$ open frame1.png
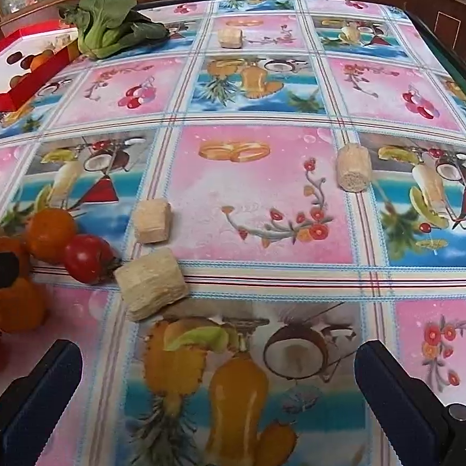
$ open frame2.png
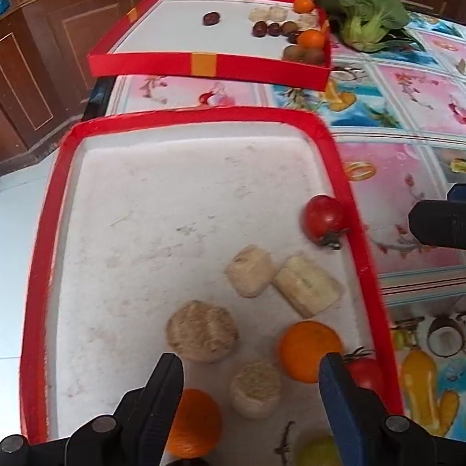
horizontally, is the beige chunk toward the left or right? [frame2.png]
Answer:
right
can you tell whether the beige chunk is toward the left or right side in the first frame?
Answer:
left
